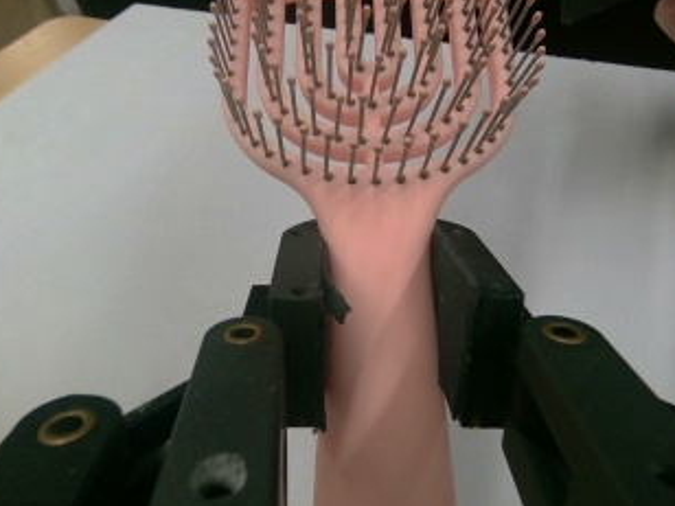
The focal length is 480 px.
- distance camera to the pink handle at (378, 320) (meters): 0.094
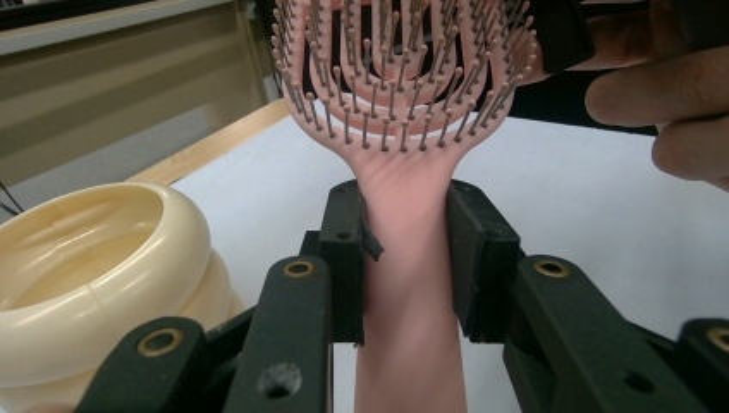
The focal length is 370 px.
- distance camera to the cream cup at (93, 258) (meters): 0.196
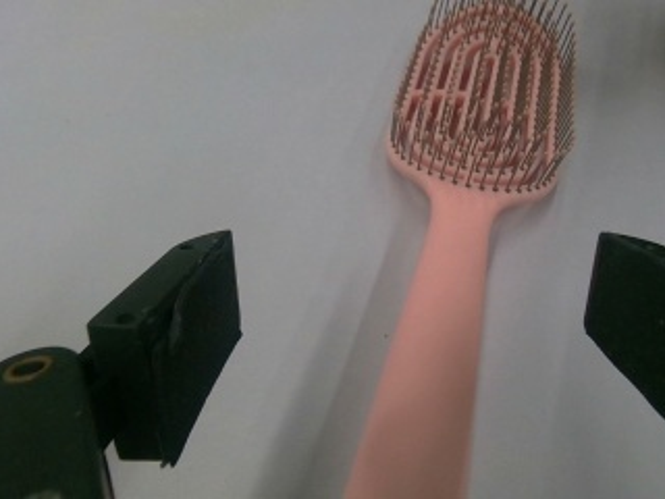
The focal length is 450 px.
- distance camera to the hairbrush at (466, 208) (meters): 0.151
